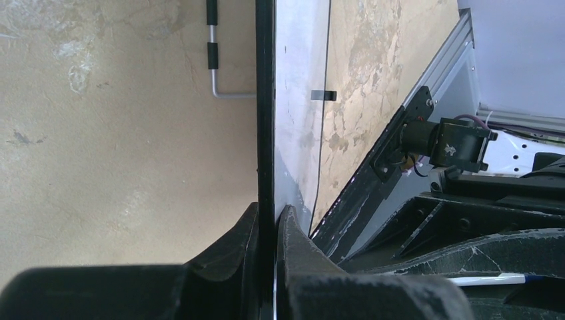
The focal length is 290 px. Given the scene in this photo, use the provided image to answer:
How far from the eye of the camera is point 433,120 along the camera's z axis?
0.621m

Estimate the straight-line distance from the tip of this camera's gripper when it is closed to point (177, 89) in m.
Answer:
0.194

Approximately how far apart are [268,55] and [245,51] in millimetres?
238

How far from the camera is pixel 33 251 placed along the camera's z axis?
0.247 metres

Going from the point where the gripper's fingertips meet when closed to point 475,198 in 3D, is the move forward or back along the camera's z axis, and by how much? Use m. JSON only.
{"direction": "forward", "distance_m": 0.022}

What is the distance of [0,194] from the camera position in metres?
0.223

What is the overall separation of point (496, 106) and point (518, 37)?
207mm

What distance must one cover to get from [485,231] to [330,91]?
0.304m

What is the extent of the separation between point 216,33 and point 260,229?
0.819 ft

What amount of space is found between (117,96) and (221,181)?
0.463 feet

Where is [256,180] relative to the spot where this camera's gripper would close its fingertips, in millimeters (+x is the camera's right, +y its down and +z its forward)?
(-33, -1, 229)

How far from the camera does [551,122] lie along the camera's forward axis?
0.657 metres

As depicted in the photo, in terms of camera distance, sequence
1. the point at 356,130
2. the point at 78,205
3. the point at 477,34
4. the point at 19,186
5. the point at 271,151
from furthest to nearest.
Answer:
the point at 477,34
the point at 356,130
the point at 78,205
the point at 19,186
the point at 271,151

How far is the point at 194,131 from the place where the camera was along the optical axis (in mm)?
305

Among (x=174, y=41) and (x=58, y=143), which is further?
(x=174, y=41)

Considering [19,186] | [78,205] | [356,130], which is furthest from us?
[356,130]

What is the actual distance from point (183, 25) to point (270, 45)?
217mm

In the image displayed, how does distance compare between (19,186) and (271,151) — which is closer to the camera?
(271,151)

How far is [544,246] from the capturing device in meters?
0.117

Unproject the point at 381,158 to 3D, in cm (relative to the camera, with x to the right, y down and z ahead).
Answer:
(17.6, -0.8, 53.5)

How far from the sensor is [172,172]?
30.3 cm

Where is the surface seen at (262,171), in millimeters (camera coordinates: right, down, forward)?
(-9, 3, 110)

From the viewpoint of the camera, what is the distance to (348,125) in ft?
1.512

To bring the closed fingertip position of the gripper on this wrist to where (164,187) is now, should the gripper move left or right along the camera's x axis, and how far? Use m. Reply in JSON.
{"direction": "left", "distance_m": 0.122}

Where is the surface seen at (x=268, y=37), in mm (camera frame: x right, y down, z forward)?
(-6, -42, 95)

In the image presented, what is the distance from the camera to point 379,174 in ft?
1.788
